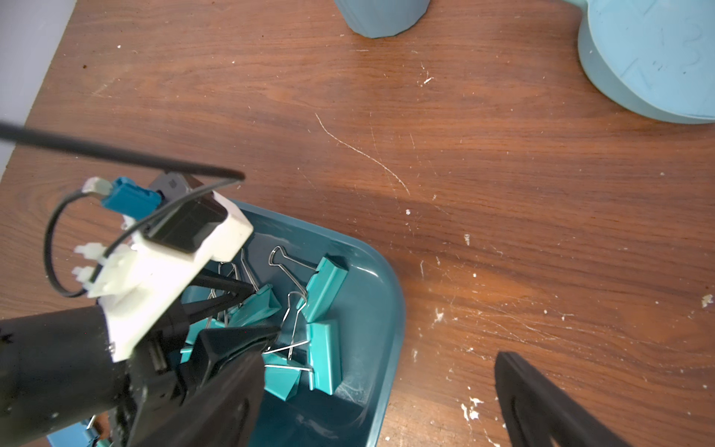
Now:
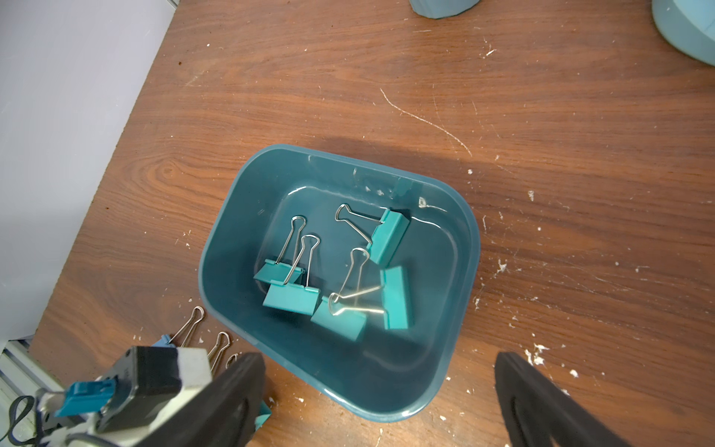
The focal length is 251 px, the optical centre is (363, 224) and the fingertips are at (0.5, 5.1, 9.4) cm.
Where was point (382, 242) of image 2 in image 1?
[318, 293]
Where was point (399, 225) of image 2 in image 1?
[335, 276]
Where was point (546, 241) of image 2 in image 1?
[480, 289]
